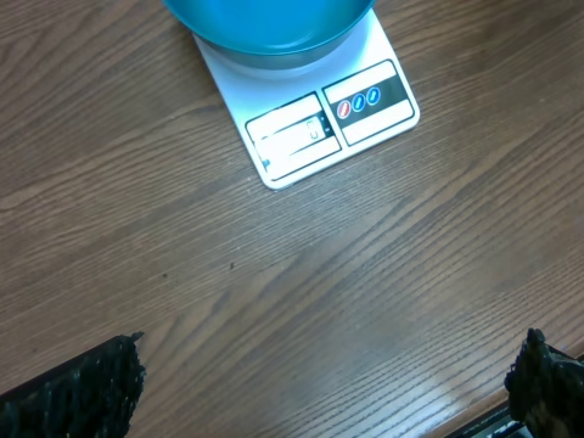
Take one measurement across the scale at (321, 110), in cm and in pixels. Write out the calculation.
True span ≈ 15.1 cm
Edges: (232, 115), (388, 43)
Span in the image = sqrt((388 - 232)^2 + (115 - 43)^2) = 172 px
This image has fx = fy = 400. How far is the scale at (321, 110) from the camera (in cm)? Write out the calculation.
Distance = focal length * true span / span in the image = 400 * 15.1 / 172 = 35.1 cm
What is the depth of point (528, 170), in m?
0.37
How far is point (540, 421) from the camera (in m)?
0.09
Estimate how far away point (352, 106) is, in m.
0.34
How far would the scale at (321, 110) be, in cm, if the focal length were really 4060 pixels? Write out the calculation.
Distance = focal length * true span / span in the image = 4060 * 15.1 / 172 = 356.4 cm
